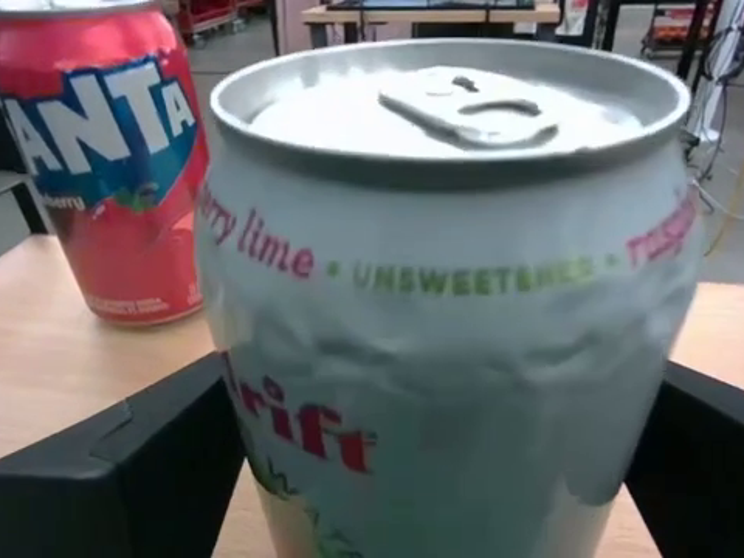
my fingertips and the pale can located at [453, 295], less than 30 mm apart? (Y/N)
N
